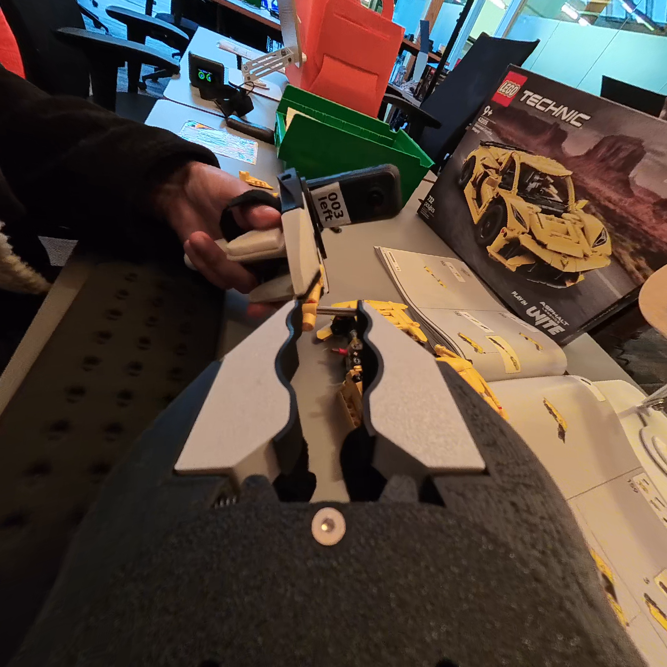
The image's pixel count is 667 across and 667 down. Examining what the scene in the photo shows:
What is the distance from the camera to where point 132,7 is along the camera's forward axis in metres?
3.211

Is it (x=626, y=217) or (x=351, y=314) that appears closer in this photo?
(x=351, y=314)

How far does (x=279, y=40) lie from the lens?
221.6 centimetres

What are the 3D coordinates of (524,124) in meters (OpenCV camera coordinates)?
(0.300, -0.329, 0.440)

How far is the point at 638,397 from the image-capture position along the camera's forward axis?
41.6 cm

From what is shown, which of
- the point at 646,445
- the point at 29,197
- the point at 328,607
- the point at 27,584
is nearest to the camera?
the point at 328,607

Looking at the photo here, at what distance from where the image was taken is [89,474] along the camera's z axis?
144 mm

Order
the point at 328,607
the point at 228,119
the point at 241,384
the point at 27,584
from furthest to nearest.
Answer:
the point at 228,119 > the point at 27,584 > the point at 241,384 > the point at 328,607

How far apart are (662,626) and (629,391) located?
0.317 metres

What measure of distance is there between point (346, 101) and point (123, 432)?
43.78 inches

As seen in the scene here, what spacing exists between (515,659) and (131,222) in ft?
1.040

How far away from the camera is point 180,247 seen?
0.280 metres

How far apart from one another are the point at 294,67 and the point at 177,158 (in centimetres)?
102.0

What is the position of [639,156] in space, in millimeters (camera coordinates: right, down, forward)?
(371, -215, 339)

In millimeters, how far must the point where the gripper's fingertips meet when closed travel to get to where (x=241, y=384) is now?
79

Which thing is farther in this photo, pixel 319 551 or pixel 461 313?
pixel 461 313

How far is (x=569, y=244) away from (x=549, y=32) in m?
5.728

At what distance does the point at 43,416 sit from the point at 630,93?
1.986 meters

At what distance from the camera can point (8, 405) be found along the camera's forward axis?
14.8 centimetres

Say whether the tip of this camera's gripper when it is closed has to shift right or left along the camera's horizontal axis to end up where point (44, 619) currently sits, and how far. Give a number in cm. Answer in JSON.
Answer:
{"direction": "left", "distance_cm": 4.4}

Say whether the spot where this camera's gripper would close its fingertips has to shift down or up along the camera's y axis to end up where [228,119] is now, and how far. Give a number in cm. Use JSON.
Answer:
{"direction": "up", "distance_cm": 43.0}

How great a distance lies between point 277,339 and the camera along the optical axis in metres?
0.104

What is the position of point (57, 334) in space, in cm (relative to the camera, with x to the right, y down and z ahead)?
(-17.7, 0.1, 18.0)

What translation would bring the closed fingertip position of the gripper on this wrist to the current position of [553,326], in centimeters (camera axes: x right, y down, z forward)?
(33.3, 0.5, 27.1)

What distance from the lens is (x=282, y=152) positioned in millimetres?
492

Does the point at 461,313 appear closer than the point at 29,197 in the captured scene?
No

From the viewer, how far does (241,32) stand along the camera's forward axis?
2.321 meters
